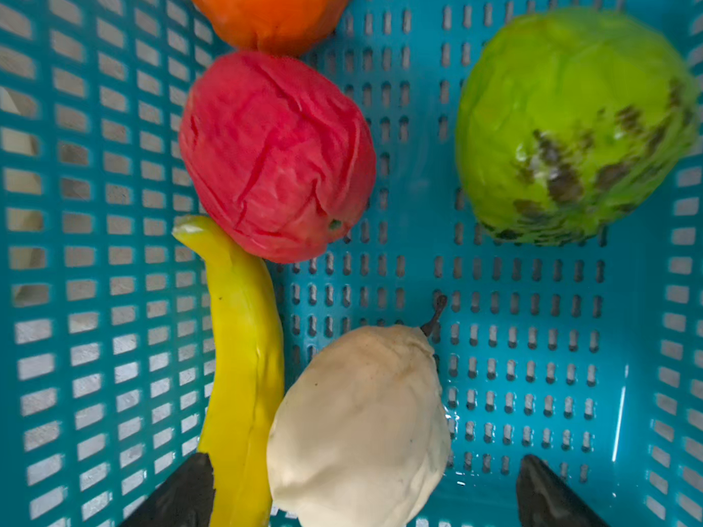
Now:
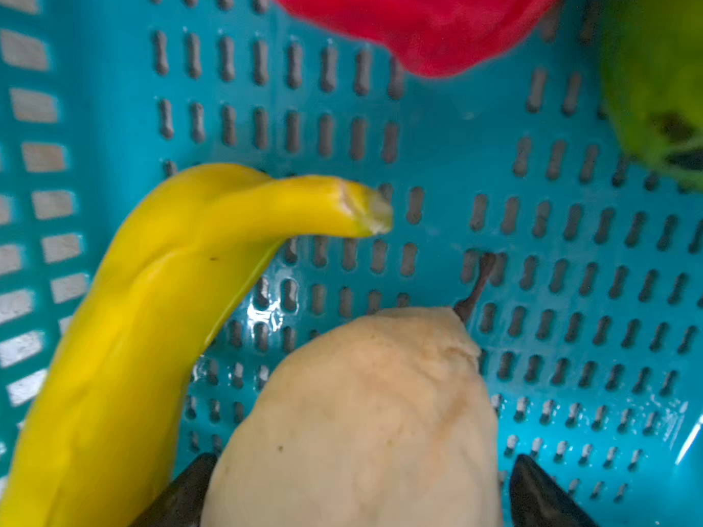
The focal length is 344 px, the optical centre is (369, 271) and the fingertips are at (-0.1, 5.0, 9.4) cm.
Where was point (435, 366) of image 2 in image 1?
[399, 347]
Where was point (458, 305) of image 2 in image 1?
[424, 326]
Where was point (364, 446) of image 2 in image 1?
[358, 379]
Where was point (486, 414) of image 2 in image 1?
[429, 376]
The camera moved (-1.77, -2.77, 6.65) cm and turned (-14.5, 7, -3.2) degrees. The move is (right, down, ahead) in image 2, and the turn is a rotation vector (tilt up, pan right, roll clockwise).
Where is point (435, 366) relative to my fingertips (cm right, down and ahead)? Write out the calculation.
Match in image 1: (399, 347)
Lens distortion: small
Without the rotation = (399, 347) rotated by (14.5, -7, 3.2) degrees = (355, 259)
Disparity in y = 259 − 366 = -107 px
Pixels from centre = 259 − 271 = -12 px
Depth = (focal length × move down − pixels from centre × move ahead) / disparity = (344 × (-2.77) − (-12) × 6.65) / (-107) = (-952.88 − (-79.8)) / (-107) = -873.08 / (-107) = 8.2 cm
Right of the camera ≈ 1.6 cm
Down from the camera ≈ 2.1 cm
Offset = (right, down, depth) − fingertips = (1.6, 2.1, 8.2) − (-0.1, 5.0, 9.4) = (1.7, -2.9, -1.2) cm
Between the fingers? no
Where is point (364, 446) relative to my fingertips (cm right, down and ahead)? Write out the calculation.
Match in image 1: (358, 379)
Lens distortion: small
Without the rotation = (358, 379) rotated by (14.5, -7, 3.2) degrees = (313, 287)
Disparity in y = 287 − 446 = -159 px
Pixels from centre = 287 − 271 = 16 px
Depth = (focal length × move down − pixels from centre × move ahead) / disparity = (344 × (-2.77) − 16 × 6.65) / (-159) = (-952.88 − 106.4) / (-159) = -1059.28 / (-159) = 6.7 cm
Right of the camera ≈ -0.1 cm
Down from the camera ≈ 3.2 cm
Offset = (right, down, depth) − fingertips = (-0.1, 3.2, 6.7) − (-0.1, 5.0, 9.4) = (0.0, -1.8, -2.7) cm
Between the fingers? no
